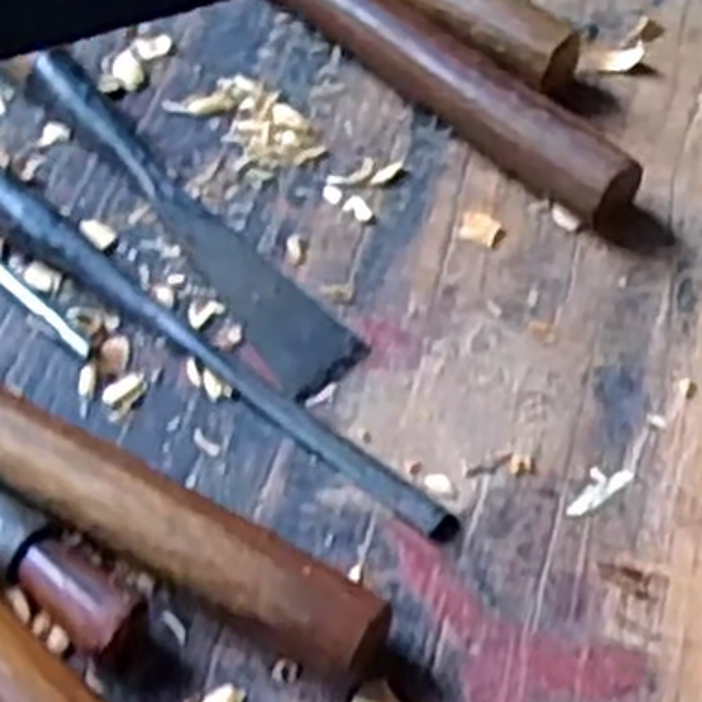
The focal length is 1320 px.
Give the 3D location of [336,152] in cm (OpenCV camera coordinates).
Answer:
(-0.4, -4.8, 31.9)

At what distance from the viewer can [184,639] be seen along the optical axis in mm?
246

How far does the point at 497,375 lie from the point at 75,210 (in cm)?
10.4

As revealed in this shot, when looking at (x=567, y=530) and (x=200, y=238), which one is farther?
(x=200, y=238)

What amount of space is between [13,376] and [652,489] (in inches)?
5.27

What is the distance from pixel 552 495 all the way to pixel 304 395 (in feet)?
0.180

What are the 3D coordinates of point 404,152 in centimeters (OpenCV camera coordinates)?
(1.3, -4.8, 32.0)

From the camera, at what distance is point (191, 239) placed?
11.59 inches

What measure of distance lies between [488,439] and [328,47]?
0.122m

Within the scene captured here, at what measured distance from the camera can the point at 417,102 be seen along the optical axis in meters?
0.325

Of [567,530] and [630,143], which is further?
[630,143]

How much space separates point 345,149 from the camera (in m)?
0.319

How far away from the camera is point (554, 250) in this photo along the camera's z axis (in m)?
0.304

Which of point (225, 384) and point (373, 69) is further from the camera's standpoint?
point (373, 69)

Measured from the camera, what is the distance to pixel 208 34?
342 millimetres

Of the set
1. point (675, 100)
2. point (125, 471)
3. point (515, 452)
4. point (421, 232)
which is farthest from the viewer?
point (675, 100)

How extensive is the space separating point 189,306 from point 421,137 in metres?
0.075

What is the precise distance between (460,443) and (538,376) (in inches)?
0.97

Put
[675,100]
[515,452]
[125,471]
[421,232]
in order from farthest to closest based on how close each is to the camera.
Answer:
[675,100] → [421,232] → [515,452] → [125,471]

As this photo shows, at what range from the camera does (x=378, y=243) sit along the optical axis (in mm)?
302

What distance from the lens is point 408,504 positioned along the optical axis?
0.857 ft

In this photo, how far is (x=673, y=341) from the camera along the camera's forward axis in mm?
292

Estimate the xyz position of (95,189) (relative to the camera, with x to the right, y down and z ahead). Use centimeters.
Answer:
(-6.0, -3.8, 30.8)
